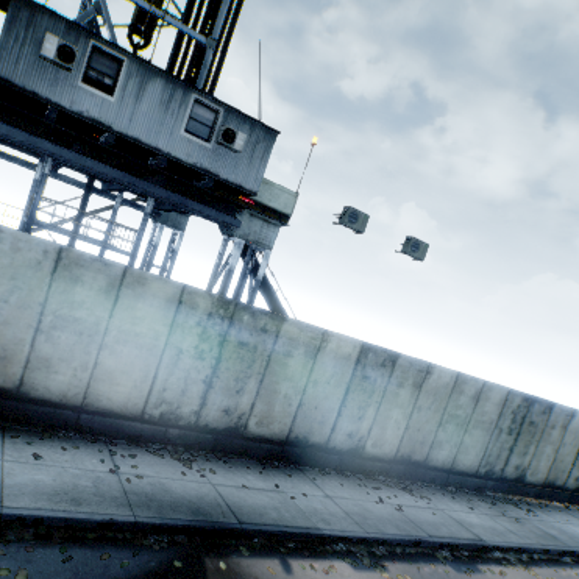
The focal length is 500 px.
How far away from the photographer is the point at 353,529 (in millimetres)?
9570

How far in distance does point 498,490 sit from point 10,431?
1470 cm

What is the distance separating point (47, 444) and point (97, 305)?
8.74 feet

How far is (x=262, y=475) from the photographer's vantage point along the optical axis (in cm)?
1069

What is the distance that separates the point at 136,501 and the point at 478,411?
1105 cm

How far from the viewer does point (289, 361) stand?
37.9 ft

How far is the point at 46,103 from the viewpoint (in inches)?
452

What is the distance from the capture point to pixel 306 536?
28.7 feet

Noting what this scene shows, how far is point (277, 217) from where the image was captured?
16232 millimetres

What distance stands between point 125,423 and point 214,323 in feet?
8.98

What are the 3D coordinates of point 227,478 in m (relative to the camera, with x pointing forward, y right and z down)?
(9.83, -1.29, 3.87)

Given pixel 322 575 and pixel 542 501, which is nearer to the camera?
pixel 322 575

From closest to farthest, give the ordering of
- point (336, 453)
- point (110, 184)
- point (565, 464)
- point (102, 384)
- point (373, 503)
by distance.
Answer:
point (102, 384) < point (373, 503) < point (336, 453) < point (565, 464) < point (110, 184)

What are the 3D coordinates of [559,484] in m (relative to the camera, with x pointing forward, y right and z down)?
(18.05, 9.59, 7.05)

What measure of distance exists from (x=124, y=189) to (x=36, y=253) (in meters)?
10.7

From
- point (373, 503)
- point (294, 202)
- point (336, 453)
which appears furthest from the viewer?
point (294, 202)

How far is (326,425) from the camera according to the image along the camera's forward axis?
12.4 m

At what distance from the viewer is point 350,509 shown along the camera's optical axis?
10.5 meters

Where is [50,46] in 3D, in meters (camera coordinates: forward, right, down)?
(10.97, -5.22, -5.24)

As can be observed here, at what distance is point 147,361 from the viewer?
9.86 m

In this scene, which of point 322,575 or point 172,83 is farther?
point 172,83

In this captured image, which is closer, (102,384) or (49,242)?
(49,242)

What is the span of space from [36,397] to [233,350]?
4016 millimetres
